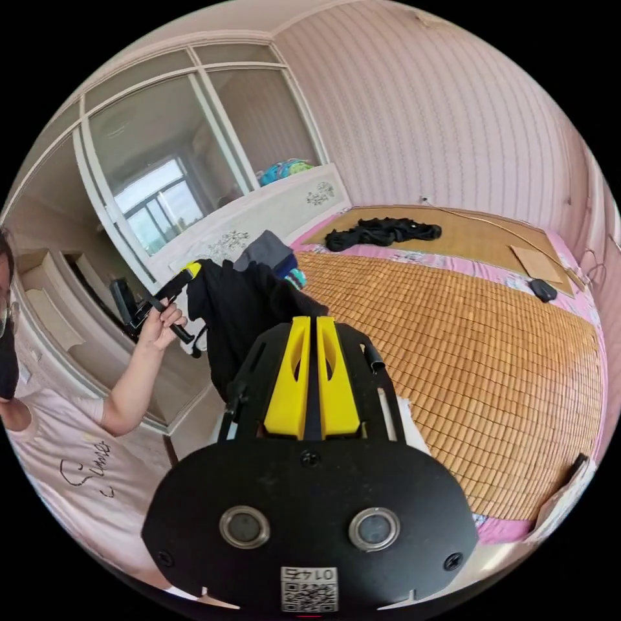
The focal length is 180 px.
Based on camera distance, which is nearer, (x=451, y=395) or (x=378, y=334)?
(x=451, y=395)

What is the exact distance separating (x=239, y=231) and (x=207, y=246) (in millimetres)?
209

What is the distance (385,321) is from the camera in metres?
0.634

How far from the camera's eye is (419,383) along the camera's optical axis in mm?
448

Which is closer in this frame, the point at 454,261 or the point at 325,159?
the point at 454,261

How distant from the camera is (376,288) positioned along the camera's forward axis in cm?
76.3

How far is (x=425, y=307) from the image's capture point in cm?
60.4

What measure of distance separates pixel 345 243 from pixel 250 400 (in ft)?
3.725

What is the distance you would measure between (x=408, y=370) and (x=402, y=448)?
1.737ft

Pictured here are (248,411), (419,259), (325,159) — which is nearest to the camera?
(248,411)

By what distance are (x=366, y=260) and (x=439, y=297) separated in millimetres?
448

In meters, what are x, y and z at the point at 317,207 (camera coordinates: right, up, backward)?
(0.039, 0.845, -1.263)

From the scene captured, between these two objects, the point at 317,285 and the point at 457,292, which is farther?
the point at 317,285

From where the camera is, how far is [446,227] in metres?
0.866

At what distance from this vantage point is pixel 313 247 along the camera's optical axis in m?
1.239

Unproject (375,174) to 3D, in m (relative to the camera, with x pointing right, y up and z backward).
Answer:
(0.500, 1.111, -1.121)

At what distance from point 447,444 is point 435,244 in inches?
36.28

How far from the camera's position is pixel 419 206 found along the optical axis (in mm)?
1121

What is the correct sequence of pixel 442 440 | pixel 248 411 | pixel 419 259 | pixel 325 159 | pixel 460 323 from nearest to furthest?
pixel 248 411 → pixel 442 440 → pixel 460 323 → pixel 419 259 → pixel 325 159

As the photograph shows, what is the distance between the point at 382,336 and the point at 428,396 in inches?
9.88

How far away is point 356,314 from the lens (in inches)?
27.88

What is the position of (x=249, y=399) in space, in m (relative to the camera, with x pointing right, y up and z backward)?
(-0.025, -0.033, -0.066)

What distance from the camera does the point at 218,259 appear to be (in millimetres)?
946
